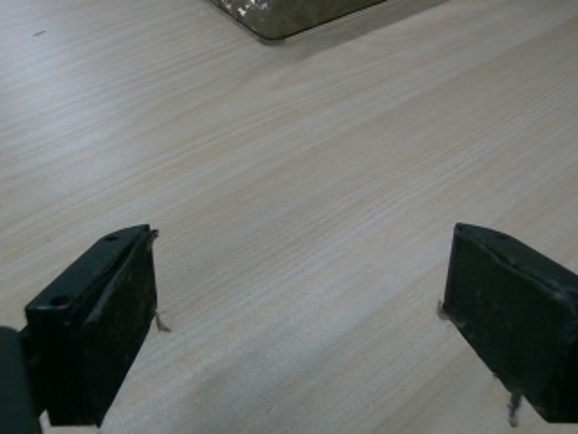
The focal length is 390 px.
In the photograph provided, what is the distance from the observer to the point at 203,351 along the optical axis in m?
0.134

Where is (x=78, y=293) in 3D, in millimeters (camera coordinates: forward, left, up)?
(65, 36, -13)

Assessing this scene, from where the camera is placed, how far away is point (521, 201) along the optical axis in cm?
18.6

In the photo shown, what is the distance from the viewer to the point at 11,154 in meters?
0.188

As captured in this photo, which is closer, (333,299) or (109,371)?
(109,371)

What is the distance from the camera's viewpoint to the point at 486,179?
0.194m

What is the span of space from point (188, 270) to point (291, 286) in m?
0.041

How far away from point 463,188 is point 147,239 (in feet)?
0.501

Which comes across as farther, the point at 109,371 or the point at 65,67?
the point at 65,67

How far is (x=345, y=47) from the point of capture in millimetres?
266

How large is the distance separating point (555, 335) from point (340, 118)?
6.60 inches

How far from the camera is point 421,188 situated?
0.615 feet

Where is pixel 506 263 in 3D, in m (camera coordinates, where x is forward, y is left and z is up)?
(0.080, -0.043, -0.009)

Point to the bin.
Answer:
(295, 15)

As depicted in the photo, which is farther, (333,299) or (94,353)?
(333,299)

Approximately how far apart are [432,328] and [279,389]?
60 mm

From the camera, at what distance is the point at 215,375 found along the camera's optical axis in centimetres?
12.9

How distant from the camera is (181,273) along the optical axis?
152mm
